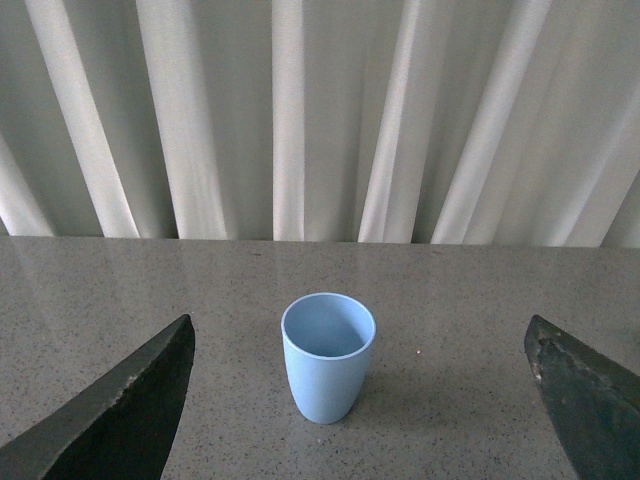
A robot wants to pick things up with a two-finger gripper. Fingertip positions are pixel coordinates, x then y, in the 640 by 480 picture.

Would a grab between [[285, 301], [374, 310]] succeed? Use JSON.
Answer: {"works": false, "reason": "misses"}

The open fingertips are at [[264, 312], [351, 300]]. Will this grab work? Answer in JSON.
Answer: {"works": false, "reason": "misses"}

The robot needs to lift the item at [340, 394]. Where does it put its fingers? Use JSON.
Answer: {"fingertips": [[276, 345], [378, 351]]}

